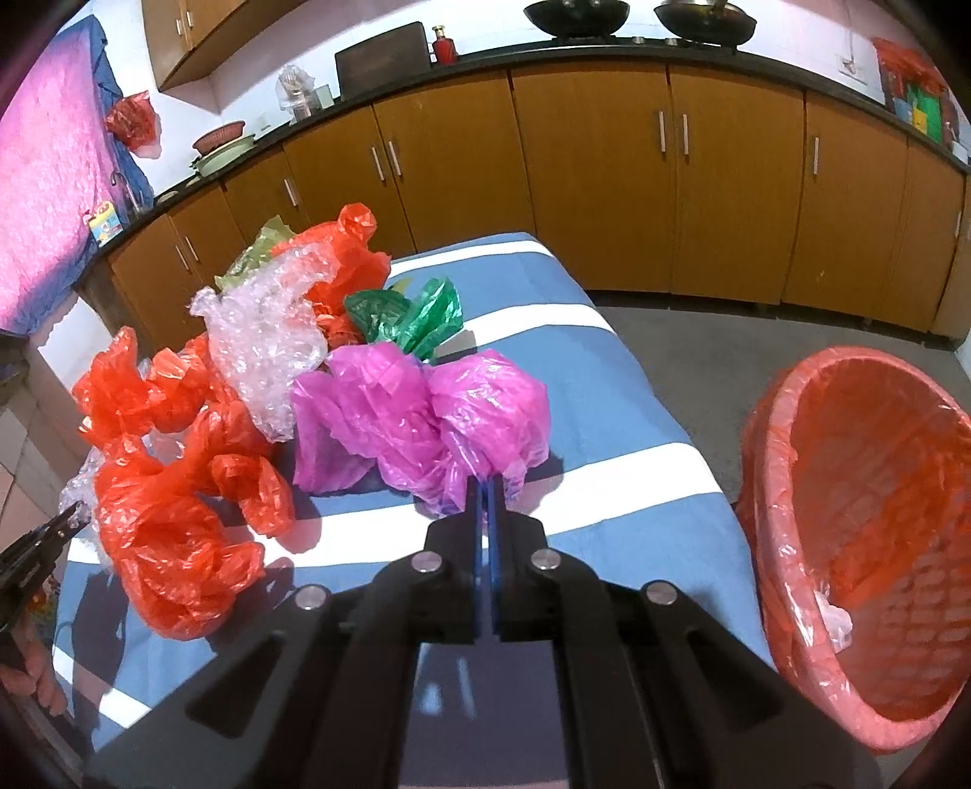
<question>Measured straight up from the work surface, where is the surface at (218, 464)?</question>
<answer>5.1 centimeters.</answer>
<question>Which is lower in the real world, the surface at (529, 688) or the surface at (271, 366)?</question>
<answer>The surface at (529, 688).</answer>
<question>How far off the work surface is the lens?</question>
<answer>14.8 centimeters.</answer>
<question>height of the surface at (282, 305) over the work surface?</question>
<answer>8.7 centimeters.</answer>
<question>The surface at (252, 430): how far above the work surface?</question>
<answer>4.9 centimeters.</answer>
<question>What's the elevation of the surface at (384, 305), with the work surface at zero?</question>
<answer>4.8 centimeters.</answer>
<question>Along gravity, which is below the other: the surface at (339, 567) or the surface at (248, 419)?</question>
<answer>The surface at (339, 567).</answer>
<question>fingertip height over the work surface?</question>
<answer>3.2 centimeters.</answer>
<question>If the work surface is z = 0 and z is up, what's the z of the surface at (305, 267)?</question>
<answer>9.6 centimeters.</answer>
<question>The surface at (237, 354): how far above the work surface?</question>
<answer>7.5 centimeters.</answer>
